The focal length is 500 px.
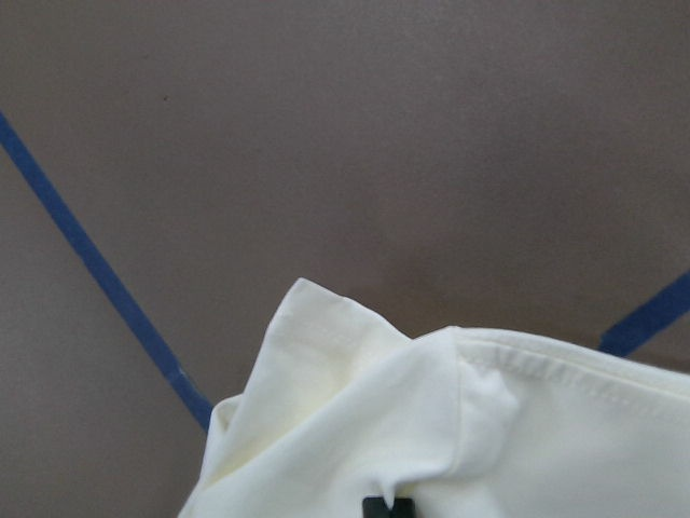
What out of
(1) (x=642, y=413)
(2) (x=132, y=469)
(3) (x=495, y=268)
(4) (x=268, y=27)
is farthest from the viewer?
(2) (x=132, y=469)

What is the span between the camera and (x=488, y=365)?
15.6 cm

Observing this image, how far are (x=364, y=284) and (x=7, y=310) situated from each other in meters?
0.181

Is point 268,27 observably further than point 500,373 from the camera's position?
Yes

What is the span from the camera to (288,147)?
198 mm

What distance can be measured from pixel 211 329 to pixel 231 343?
1.1 cm

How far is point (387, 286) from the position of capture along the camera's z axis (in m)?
0.186

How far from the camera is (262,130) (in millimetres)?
201

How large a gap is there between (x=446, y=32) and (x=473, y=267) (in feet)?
0.278

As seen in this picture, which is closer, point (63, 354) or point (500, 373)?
point (500, 373)

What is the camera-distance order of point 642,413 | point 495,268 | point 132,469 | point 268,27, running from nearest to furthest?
point 642,413 → point 495,268 → point 268,27 → point 132,469

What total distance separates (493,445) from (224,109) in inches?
6.36

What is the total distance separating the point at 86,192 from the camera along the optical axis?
8.95 inches

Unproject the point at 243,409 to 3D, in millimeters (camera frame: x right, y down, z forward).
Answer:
(-37, 54, 178)

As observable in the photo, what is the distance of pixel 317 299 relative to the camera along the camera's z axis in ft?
0.600

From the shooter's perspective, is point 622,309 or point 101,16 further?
point 101,16

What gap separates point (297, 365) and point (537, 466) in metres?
0.085

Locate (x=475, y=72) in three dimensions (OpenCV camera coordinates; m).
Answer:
(0.046, -0.065, 0.177)

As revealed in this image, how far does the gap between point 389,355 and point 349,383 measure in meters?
0.021

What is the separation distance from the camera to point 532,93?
17.1 cm

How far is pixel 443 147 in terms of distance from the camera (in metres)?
0.180

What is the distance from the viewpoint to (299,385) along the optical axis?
0.179 meters

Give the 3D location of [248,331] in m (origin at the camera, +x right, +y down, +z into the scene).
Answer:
(-0.040, 0.030, 0.204)
